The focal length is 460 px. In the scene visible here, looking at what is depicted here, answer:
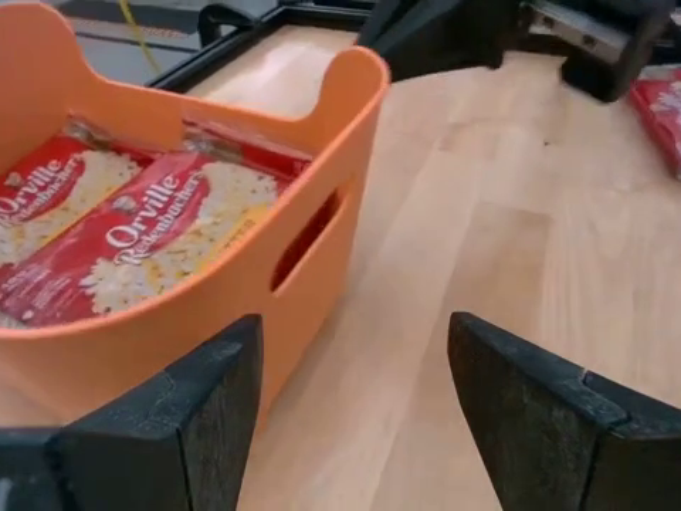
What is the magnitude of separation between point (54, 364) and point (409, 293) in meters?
0.188

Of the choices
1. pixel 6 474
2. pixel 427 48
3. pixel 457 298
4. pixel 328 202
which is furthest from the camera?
pixel 457 298

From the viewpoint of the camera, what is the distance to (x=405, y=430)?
20.4 cm

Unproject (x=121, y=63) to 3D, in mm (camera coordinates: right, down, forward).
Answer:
(-1381, -1209, 2810)

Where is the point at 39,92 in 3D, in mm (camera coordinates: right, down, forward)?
(-204, -110, 298)

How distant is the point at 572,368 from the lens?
0.255ft

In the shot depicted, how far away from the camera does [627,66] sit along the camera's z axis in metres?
0.193

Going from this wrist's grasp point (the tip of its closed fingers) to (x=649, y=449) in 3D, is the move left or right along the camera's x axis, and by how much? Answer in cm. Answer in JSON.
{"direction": "right", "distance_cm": 3.0}

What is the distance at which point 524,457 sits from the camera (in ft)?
0.252

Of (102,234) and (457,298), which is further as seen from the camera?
(457,298)

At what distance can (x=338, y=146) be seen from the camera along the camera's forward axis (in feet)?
0.495

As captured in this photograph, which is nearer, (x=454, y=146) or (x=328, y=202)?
(x=328, y=202)

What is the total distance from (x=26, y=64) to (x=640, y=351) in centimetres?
39.8

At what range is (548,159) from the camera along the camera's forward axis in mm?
358

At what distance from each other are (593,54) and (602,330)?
0.134 meters

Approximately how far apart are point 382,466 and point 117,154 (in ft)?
0.835

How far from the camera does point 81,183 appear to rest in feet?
0.909

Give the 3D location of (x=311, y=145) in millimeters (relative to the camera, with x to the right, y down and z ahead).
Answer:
(-16, -60, 251)

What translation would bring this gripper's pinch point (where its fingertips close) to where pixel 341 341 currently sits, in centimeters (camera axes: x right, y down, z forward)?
(-0.4, 2.4, 12.8)

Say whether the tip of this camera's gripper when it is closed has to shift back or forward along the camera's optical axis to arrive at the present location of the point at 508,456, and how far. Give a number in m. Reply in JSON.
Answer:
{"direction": "back", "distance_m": 0.028}

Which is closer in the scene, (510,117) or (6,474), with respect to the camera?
(6,474)

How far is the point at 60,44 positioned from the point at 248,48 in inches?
10.53

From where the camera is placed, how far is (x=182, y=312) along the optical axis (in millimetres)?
111

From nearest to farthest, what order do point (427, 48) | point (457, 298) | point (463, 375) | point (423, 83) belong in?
point (463, 375) < point (427, 48) < point (457, 298) < point (423, 83)

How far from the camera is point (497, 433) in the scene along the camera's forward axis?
86 mm

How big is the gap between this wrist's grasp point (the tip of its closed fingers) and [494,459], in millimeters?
38
